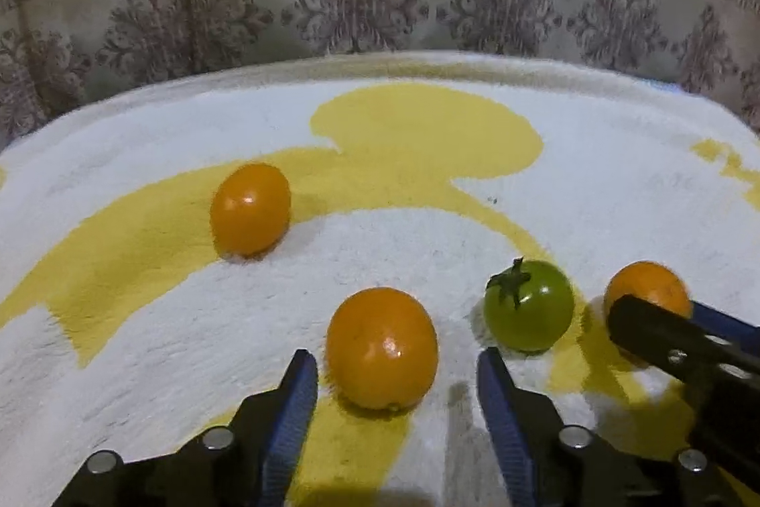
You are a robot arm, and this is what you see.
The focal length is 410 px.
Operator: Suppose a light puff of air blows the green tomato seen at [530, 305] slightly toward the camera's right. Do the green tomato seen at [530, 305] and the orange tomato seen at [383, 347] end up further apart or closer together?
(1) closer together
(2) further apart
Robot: (2)
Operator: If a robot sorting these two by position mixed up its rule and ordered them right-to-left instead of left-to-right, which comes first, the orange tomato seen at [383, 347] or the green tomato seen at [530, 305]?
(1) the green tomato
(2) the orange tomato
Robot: (1)
